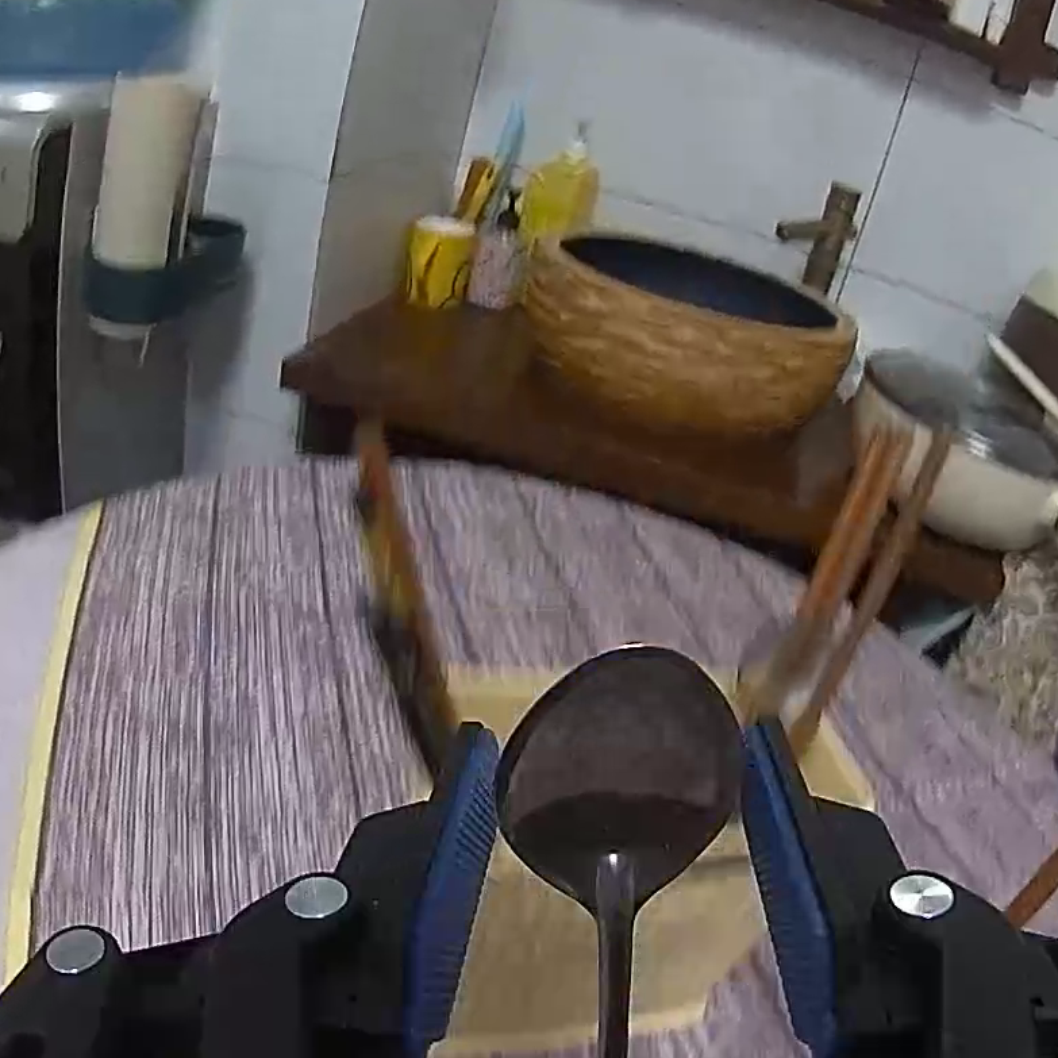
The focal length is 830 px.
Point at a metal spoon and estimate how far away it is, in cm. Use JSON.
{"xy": [622, 772], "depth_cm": 11.4}
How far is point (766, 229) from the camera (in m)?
1.109
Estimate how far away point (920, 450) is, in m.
0.766
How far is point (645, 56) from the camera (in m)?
1.019
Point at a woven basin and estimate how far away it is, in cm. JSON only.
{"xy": [668, 333], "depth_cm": 77.1}
